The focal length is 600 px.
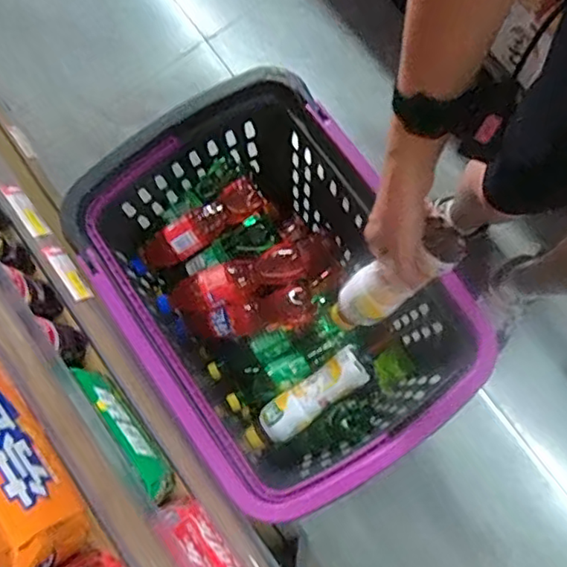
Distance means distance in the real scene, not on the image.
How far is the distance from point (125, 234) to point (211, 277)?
0.42 meters

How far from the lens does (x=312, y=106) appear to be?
36.46 inches

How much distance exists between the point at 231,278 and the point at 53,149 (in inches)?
29.00

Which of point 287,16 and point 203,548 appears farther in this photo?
point 287,16

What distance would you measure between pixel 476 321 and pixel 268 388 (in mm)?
360

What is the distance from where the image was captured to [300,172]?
1.09 meters

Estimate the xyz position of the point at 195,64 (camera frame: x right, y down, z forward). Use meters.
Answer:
(-0.223, -0.555, 1.514)

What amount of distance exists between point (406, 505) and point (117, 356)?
2.399 ft

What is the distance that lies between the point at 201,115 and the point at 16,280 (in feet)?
1.30

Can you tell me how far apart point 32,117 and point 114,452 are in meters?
1.13

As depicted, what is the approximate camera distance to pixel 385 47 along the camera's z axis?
1.58 metres

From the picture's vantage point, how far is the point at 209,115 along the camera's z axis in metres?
0.94

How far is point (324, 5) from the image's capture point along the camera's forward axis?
1.59 metres

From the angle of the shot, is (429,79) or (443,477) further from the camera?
(443,477)

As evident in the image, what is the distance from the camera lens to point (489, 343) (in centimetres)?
82.7

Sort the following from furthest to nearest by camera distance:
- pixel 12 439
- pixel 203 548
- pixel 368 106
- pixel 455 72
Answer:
pixel 368 106 → pixel 203 548 → pixel 455 72 → pixel 12 439

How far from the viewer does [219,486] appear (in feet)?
2.71

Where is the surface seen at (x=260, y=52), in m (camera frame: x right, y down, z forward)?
(-0.061, -0.598, 1.545)

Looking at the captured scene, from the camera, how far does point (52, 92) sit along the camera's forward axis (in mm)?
1533

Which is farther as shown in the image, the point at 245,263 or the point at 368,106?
the point at 368,106

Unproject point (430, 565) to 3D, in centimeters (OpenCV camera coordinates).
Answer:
(30.4, 58.4, 123.6)

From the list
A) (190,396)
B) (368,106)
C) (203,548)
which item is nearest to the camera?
(203,548)

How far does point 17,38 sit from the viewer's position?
1.58 meters
